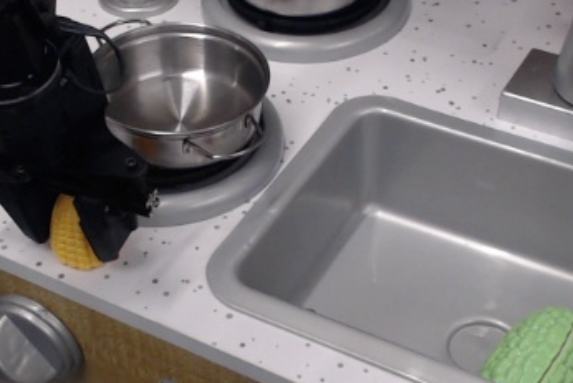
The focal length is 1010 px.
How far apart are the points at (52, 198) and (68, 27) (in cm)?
10.2
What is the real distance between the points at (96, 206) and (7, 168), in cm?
5.5
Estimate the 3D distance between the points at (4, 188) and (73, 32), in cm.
8.5
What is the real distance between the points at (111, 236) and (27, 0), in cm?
12.3
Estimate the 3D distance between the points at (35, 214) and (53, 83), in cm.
9.9
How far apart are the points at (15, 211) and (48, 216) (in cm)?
2.5
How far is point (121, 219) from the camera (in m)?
0.487
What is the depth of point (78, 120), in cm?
44.6
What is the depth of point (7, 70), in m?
0.403
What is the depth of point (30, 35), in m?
0.399
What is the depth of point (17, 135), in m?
0.433
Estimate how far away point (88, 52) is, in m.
0.439
